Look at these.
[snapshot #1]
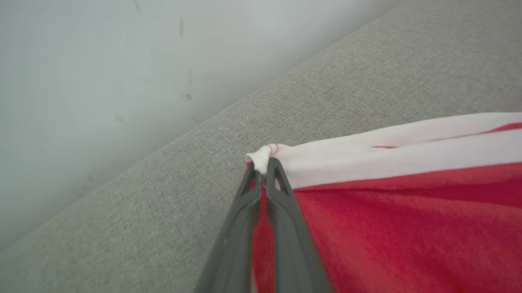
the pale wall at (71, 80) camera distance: 183 millimeters
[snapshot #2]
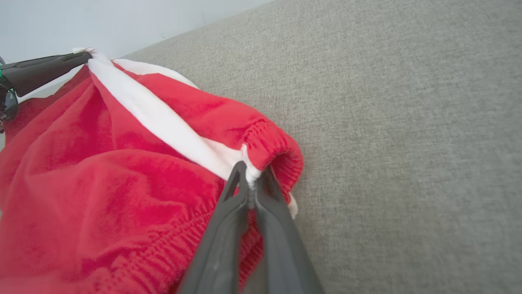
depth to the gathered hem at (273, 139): 94 millimeters
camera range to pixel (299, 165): 102 millimeters
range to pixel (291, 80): 139 millimeters
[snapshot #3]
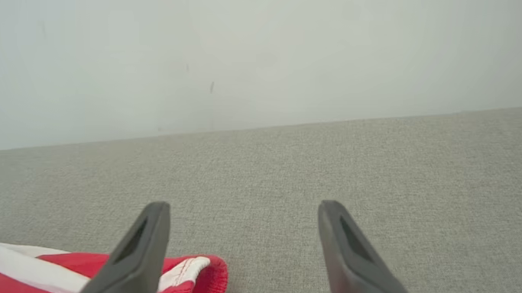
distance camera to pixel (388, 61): 541 millimeters
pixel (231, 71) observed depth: 588 millimeters
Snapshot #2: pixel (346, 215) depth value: 90 millimeters
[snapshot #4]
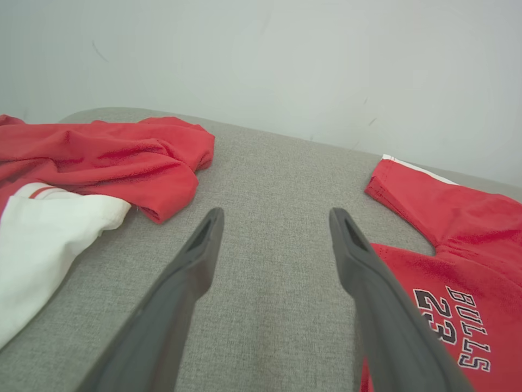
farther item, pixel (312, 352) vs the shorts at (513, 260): The shorts at (513, 260)
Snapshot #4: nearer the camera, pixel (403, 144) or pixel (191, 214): Pixel (191, 214)
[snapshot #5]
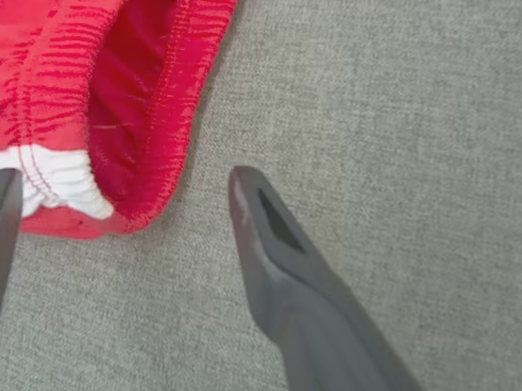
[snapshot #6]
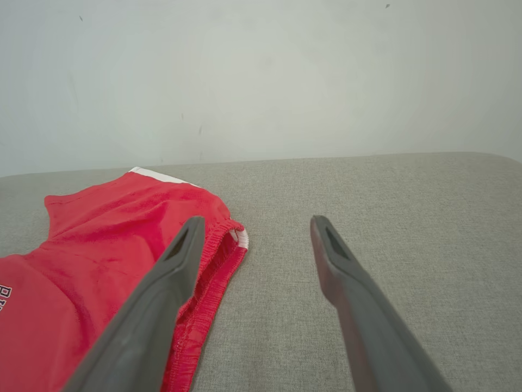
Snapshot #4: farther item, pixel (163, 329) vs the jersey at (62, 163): The jersey at (62, 163)
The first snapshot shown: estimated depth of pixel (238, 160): 138 millimeters
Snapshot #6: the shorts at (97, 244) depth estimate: 279 millimeters
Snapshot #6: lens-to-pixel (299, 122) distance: 551 millimeters
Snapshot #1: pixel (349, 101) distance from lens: 154 millimeters
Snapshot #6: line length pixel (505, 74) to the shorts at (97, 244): 683 millimeters
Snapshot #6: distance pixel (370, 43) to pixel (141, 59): 430 millimeters
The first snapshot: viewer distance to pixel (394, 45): 189 millimeters
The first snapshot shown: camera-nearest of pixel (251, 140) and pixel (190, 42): Pixel (251, 140)
